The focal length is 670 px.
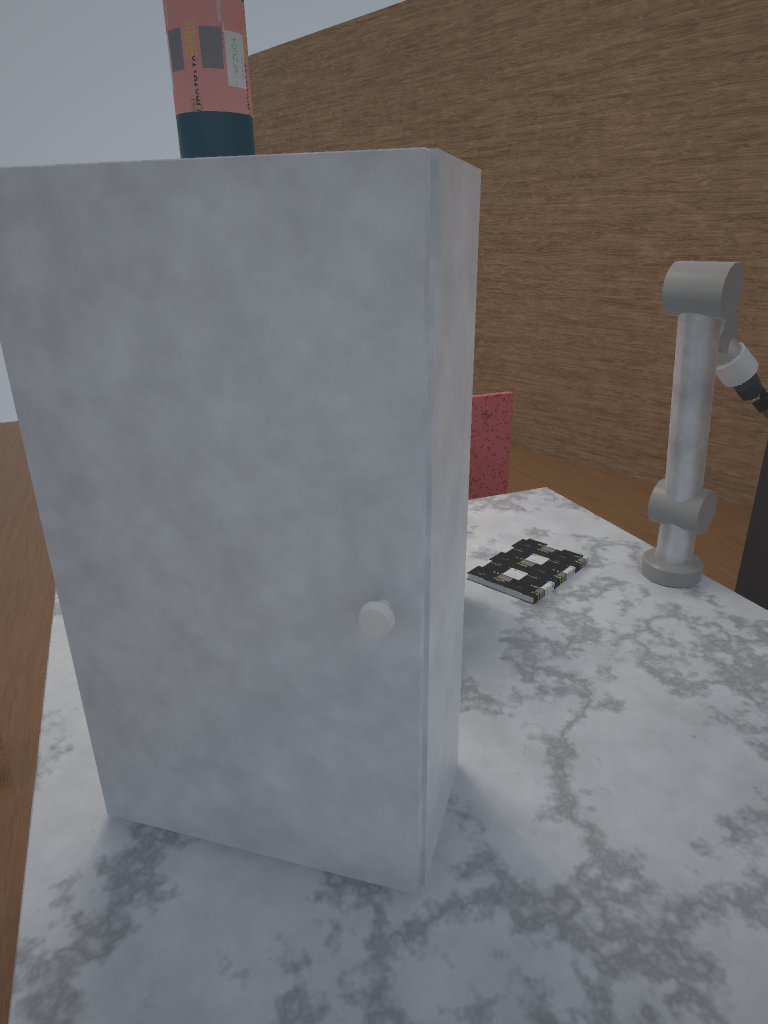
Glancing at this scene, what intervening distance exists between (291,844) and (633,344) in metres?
3.33

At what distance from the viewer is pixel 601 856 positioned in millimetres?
679

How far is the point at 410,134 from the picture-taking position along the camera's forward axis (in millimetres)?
4160

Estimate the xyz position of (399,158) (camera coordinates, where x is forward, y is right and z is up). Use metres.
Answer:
(0.403, 0.009, 0.212)

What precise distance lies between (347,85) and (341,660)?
4873 millimetres

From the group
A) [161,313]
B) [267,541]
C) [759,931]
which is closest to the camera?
[161,313]

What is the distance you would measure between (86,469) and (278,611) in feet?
0.66

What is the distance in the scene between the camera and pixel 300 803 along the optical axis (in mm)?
638

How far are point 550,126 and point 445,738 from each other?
143.88 inches

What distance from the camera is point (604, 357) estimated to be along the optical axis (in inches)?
141.50

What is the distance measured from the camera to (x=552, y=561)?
125.4cm

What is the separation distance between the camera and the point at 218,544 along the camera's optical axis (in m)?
0.55

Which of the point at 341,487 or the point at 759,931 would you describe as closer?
the point at 341,487

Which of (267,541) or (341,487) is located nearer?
(341,487)

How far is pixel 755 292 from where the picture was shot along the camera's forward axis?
2973 mm

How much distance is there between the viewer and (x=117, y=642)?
627 mm

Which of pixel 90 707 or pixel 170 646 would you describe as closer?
pixel 170 646

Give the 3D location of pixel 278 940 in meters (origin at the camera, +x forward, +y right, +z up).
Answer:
(0.603, -0.095, -0.384)

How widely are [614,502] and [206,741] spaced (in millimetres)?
3013

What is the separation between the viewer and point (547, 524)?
4.742 ft

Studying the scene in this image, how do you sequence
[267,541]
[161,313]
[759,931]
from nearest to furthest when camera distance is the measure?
1. [161,313]
2. [267,541]
3. [759,931]

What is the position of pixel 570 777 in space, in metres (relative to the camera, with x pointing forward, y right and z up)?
(0.778, 0.216, -0.307)

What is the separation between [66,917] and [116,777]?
0.13m
